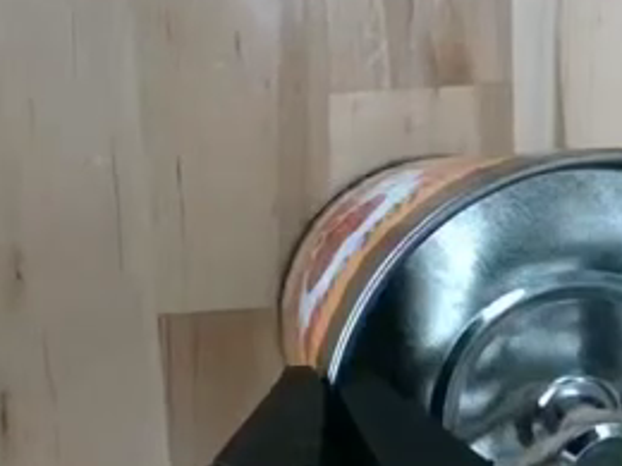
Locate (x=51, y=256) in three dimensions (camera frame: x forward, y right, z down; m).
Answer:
(0.151, -0.052, 0.005)

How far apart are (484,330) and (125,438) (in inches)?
3.24

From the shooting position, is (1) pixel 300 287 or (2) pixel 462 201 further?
(1) pixel 300 287

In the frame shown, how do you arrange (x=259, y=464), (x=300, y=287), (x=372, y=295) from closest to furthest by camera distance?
1. (x=259, y=464)
2. (x=372, y=295)
3. (x=300, y=287)

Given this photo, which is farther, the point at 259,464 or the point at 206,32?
the point at 206,32

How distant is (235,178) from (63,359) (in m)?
0.051

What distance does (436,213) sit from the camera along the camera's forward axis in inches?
4.27

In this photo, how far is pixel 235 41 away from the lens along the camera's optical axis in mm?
148

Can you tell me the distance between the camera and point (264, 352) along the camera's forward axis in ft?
0.518

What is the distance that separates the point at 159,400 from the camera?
158mm

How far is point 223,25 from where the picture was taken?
0.482ft

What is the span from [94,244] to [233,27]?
50mm

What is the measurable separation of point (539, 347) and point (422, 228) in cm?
2.8

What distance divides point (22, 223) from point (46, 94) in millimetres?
26

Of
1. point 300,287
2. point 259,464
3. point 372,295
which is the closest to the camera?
point 259,464

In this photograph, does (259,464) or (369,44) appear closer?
(259,464)

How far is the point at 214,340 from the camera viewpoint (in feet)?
0.514

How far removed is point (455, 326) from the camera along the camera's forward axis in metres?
0.116

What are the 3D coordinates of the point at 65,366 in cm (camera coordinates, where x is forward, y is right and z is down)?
(15.5, -5.1, 2.8)

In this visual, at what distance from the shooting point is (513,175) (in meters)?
0.111

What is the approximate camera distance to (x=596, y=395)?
0.117 meters

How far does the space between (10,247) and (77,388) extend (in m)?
0.032

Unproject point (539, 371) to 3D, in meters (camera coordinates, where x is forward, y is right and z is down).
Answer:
(0.117, 0.034, 0.021)
